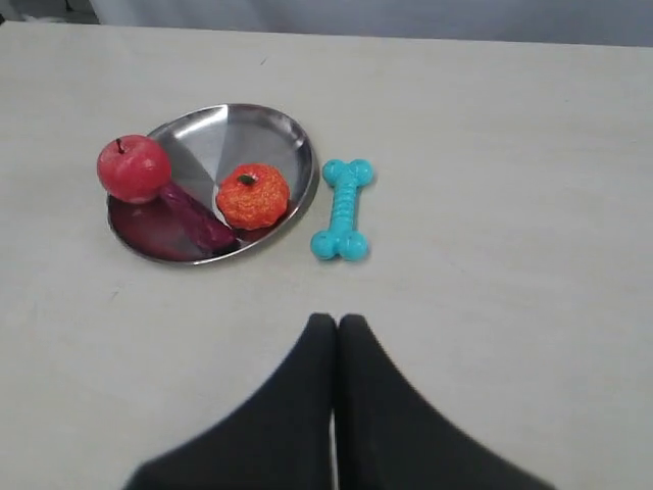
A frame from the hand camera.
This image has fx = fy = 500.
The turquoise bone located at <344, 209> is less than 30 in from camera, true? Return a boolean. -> true
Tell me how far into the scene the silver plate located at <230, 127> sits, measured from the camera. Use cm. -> 68.6 cm
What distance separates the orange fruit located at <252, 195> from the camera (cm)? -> 54.2 cm
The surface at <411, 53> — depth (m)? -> 0.731 m
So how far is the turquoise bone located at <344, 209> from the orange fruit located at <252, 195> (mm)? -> 100 mm
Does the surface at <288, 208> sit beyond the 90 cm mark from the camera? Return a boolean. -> false
